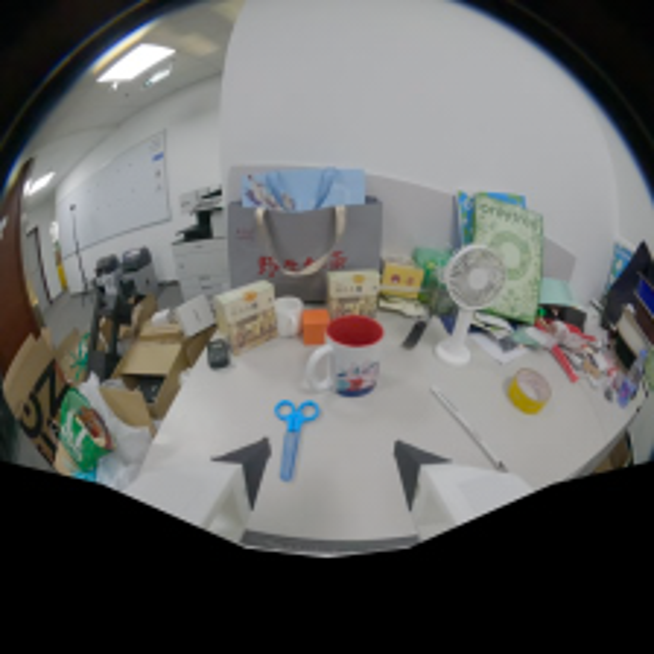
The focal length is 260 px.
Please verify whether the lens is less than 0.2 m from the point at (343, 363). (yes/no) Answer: no
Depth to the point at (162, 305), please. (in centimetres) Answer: It's about 234.3 cm away.
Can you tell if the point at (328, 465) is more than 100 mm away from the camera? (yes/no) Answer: yes
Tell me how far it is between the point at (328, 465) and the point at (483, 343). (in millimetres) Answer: That's roughly 402 mm.
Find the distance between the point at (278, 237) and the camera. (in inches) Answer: Roughly 18.0 in.
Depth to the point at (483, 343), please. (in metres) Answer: Roughly 0.466 m from the viewpoint.
